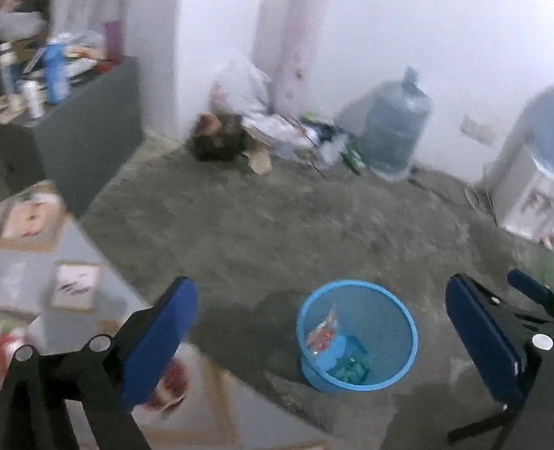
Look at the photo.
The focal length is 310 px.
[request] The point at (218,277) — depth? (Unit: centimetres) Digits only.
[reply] 89.7
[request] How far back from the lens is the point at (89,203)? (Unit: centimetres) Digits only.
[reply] 100.3
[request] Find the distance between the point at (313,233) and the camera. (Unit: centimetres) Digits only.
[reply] 105.1
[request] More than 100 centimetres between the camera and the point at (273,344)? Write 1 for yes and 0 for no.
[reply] 0
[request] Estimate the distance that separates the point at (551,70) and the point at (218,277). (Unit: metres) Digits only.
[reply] 1.572
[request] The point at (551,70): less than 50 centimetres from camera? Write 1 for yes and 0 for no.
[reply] 0
